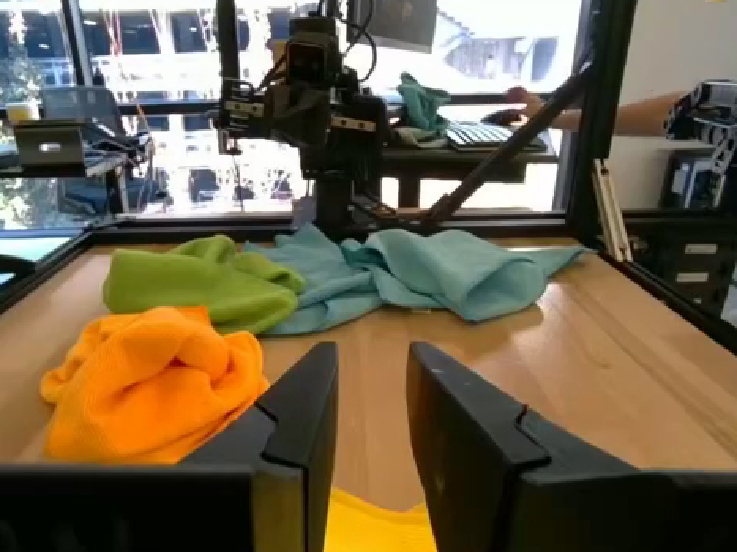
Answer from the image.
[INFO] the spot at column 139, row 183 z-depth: 261.8 centimetres
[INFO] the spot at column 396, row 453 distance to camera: 34.2 centimetres
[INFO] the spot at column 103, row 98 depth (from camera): 299.7 centimetres
